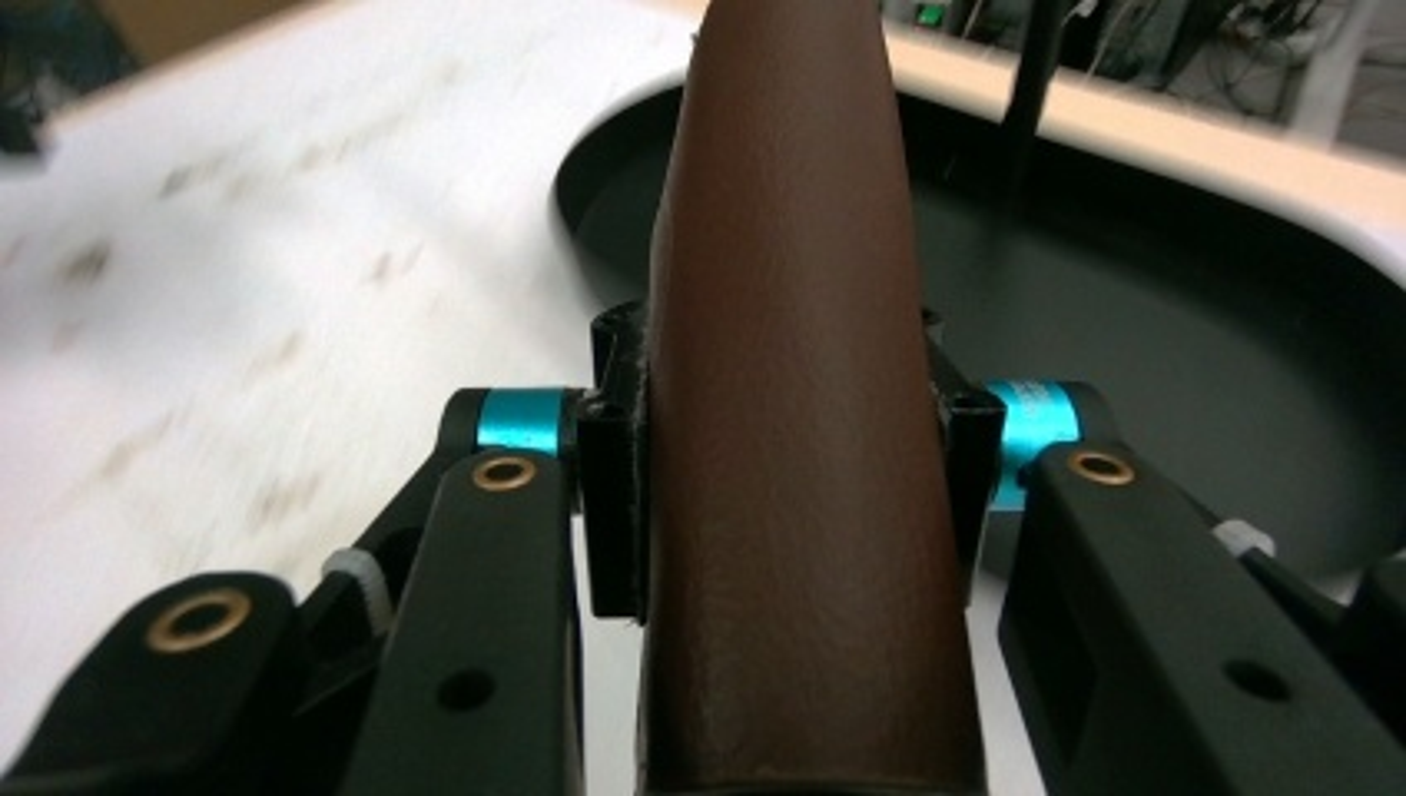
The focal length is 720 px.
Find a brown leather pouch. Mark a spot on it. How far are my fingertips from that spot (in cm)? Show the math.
Where the fingertips would meet: pixel (758, 439), depth: about 11.2 cm
Brown leather pouch: pixel (807, 698), depth: about 6.3 cm
Forward = object depth - fingertip depth = 6.3 - 11.2 = -4.9 cm
Right of the fingertips: about 0.0 cm
Down from the fingertips: about 2.0 cm
Distance = sqrt(forward^2 + right^2 + down^2) = sqrt((-4.9)^2 + 0.0^2 + 2.0^2) = 5.3 cm
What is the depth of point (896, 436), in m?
0.076
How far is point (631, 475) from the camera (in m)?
0.082
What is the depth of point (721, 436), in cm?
7.6
